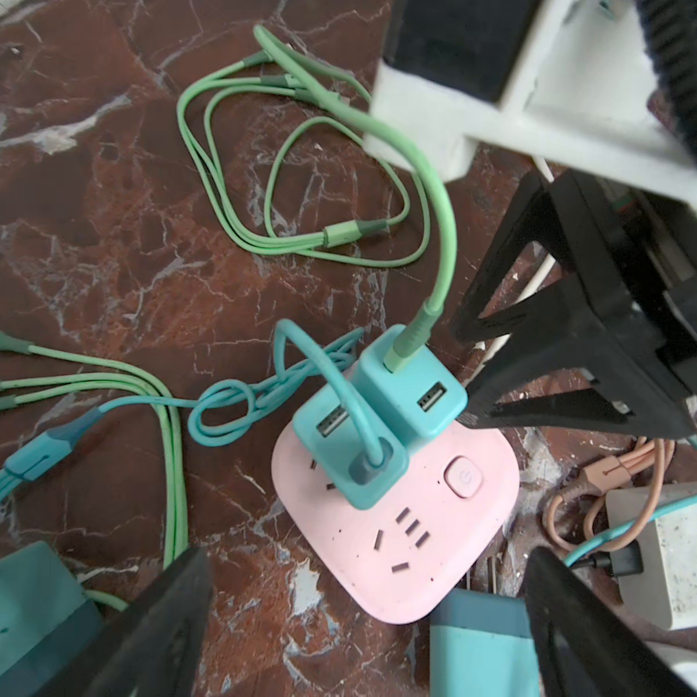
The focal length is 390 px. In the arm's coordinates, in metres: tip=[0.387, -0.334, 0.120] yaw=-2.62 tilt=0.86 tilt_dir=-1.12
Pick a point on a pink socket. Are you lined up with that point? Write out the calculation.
Pink socket: at (411, 530)
Going straight down, the gripper lands at: (350, 549)
Offset right in the picture ~ 0.027 m
Offset up in the picture ~ 0.007 m
Picture right, in the arm's axes = (cos(yaw), sin(yaw)) = (cos(-2.62), sin(-2.62)) = (-0.867, -0.498)
Picture up, in the arm's axes = (-sin(yaw), cos(yaw)) = (0.498, -0.867)
Move = offset right * picture right + offset up * picture up = 0.027 * (-0.867, -0.498) + 0.007 * (0.498, -0.867) = (-0.020, -0.020) m
Target = tip + move = (0.387, -0.334) + (-0.020, -0.020) = (0.367, -0.354) m
Length of the move = sqrt((-0.020)**2 + (-0.020)**2) = 0.028 m
Lined up (within 0.02 m)? 0.028 >= 0.02, so no
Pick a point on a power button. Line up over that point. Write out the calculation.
Power button: at (460, 477)
Going straight down, the gripper lands at: (350, 549)
Offset right in the picture ~ 0.050 m
Offset up in the picture ~ 0.028 m
Picture right, in the arm's axes = (cos(yaw), sin(yaw)) = (cos(-2.62), sin(-2.62)) = (-0.867, -0.498)
Picture up, in the arm's axes = (-sin(yaw), cos(yaw)) = (0.498, -0.867)
Move = offset right * picture right + offset up * picture up = 0.050 * (-0.867, -0.498) + 0.028 * (0.498, -0.867) = (-0.029, -0.049) m
Target = tip + move = (0.387, -0.334) + (-0.029, -0.049) = (0.358, -0.383) m
Length of the move = sqrt((-0.029)**2 + (-0.049)**2) = 0.057 m
Lined up before moving (within 0.02 m)? 0.057 >= 0.02, so no
